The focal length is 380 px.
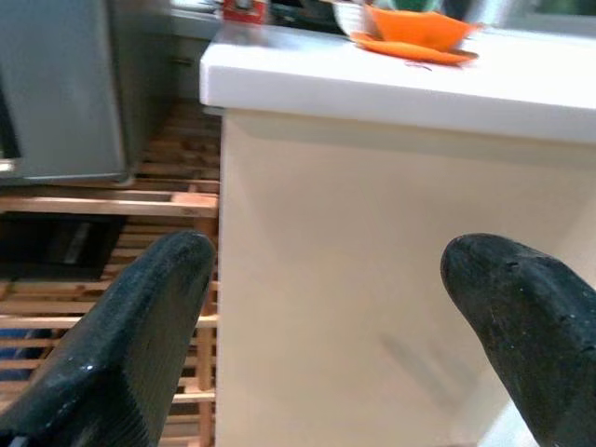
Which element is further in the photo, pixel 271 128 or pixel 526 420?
pixel 271 128

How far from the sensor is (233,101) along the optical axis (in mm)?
329

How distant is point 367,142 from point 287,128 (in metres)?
0.079

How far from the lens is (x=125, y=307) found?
0.209 ft

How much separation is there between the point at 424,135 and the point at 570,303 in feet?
1.068

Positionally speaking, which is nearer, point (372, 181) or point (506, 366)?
point (506, 366)

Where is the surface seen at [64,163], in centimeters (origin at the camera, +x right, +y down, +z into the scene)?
(-25.8, -6.2, 41.4)

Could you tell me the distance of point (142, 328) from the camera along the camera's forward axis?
63 millimetres

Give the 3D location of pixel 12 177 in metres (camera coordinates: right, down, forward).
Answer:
(-0.314, -0.046, 0.412)

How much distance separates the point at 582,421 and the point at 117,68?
433mm

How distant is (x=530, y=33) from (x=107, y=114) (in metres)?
0.933

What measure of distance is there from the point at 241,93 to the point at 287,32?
0.446 m

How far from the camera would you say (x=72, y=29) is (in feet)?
1.129

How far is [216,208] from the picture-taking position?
1.412 ft

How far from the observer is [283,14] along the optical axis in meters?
0.788

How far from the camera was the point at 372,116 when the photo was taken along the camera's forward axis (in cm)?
34.8

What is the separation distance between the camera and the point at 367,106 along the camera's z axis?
1.123 ft

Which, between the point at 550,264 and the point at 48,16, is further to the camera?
the point at 48,16

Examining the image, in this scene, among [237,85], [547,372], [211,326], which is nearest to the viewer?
[547,372]

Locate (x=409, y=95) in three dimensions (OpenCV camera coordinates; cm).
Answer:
(10.0, -11.2, 33.9)

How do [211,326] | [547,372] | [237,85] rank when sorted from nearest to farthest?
[547,372] → [237,85] → [211,326]

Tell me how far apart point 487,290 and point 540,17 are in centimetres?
105.0

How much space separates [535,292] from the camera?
6.9 centimetres
